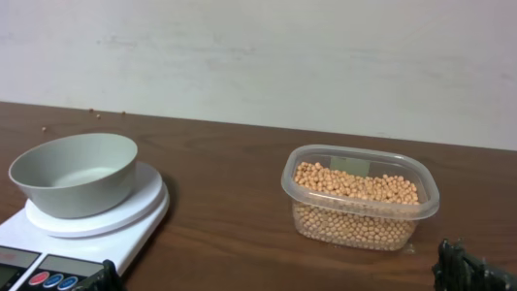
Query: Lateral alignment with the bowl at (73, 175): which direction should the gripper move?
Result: Left.
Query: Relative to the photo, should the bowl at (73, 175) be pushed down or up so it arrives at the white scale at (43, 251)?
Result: Down.
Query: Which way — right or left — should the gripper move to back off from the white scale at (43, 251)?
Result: Right.
